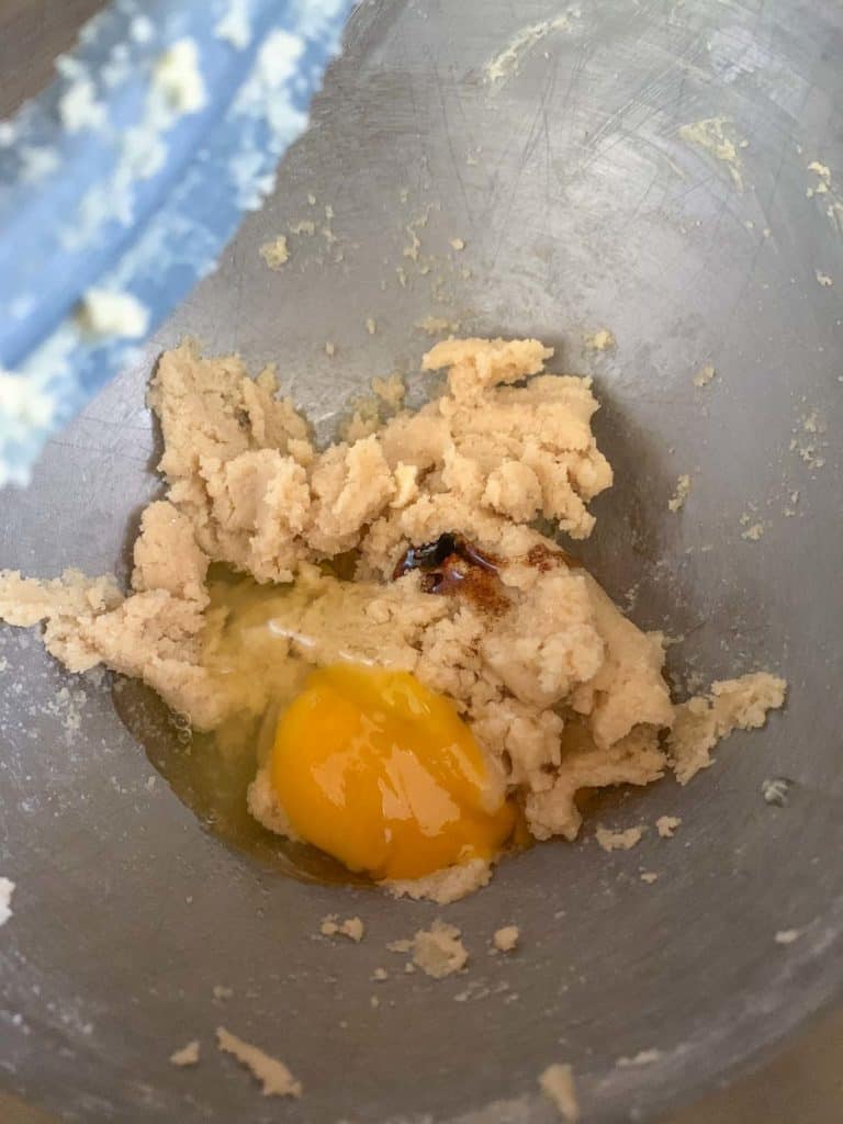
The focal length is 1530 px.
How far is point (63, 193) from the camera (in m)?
0.178
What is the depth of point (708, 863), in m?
0.240
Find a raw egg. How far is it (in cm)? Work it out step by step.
Location: (385, 775)
Opposite edges: (287, 709), (498, 849)
Apparent size = √((498 − 287)² + (849 − 709)²) = 253 px
Actual size ≈ 4.3 cm
Depth = focal length × actual size / apparent size = 1530 × 4.3 / 253 = 26.0 cm
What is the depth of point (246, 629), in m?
0.280
